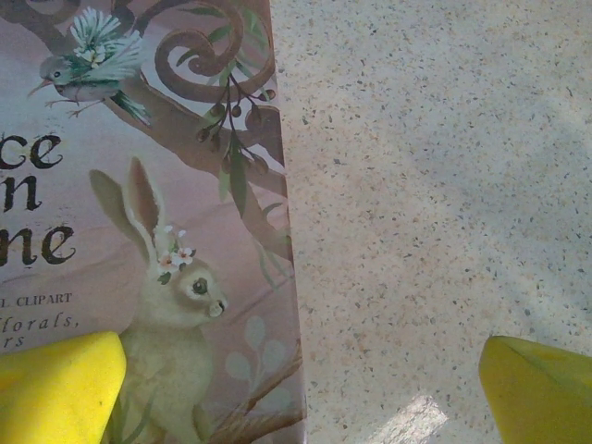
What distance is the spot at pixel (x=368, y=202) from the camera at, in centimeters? 21.2 centimeters.
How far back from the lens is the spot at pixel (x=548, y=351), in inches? 3.2 inches.
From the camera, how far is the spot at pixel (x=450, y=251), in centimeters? 21.4 centimeters.
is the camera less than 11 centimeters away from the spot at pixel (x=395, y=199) No.
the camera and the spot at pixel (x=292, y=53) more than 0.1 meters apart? Yes.
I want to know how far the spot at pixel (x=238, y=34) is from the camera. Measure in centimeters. 12.5 centimeters.
